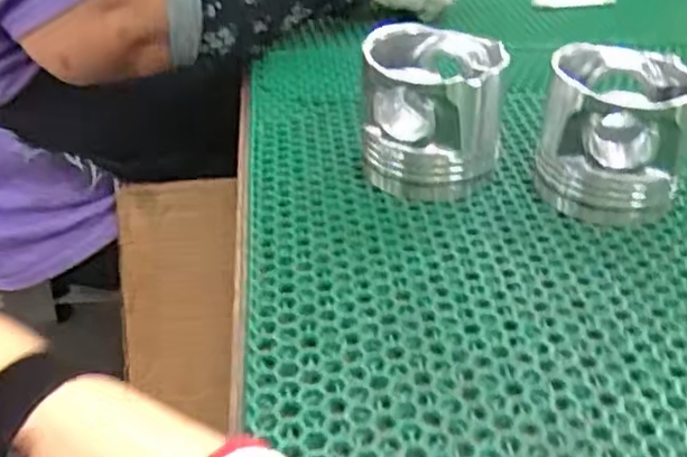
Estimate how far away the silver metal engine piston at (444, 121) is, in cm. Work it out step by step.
Endpoints: (430, 25), (430, 201)
Actual size ≈ 12.0 cm
Size in the image = 201 - 25 = 176 px
Focal length ≈ 730 px
Depth = focal length × actual size / size in the image = 730 × 12.0 / 176 = 49.8 cm
